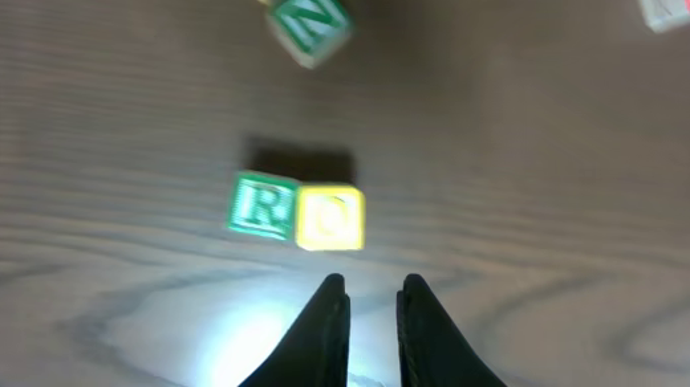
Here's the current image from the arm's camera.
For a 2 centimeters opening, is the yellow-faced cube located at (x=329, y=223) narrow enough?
nope
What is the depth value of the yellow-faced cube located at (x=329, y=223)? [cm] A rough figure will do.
21 centimeters
